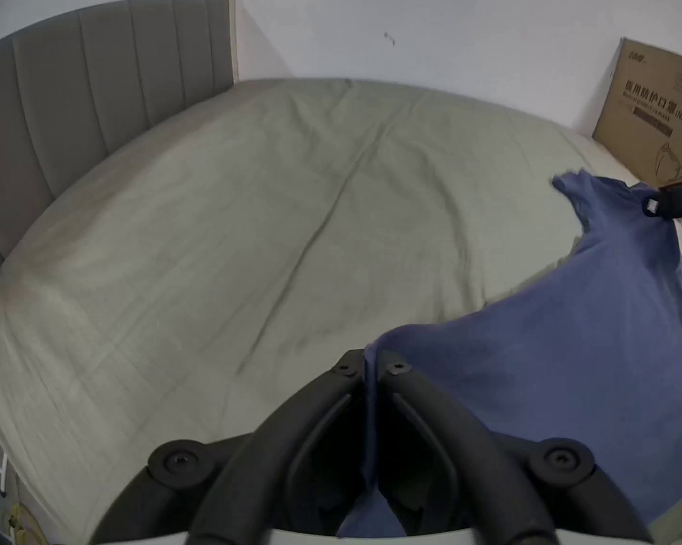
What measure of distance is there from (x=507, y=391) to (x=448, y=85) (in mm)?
1002

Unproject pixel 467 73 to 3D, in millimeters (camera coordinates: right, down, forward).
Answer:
(436, -700, 705)

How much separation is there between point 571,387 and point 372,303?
172mm

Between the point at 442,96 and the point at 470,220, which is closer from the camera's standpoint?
the point at 470,220

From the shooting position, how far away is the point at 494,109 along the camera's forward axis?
0.664 metres

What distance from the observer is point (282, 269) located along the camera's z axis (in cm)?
23.0

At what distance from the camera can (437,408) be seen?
68 mm

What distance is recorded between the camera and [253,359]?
179 mm

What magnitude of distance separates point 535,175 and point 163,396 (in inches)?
22.17

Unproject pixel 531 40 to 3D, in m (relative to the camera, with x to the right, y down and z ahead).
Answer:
(0.652, -0.801, 0.532)

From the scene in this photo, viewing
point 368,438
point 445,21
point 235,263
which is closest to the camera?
point 368,438

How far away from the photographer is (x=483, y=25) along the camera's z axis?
555 mm

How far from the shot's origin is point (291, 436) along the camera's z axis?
61mm

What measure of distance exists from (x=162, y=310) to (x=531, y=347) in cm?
29.3

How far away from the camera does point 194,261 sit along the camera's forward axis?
0.235 meters

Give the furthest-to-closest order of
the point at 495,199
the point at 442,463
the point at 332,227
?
the point at 495,199
the point at 332,227
the point at 442,463

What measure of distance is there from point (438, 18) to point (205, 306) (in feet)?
3.386

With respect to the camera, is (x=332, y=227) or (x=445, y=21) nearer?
(x=332, y=227)

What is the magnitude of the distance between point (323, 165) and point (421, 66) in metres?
0.748

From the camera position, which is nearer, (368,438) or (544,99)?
(368,438)

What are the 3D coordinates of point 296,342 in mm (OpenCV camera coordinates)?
(-32, 50, 188)

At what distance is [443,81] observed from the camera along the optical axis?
750mm

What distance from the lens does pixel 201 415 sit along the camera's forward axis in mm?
150
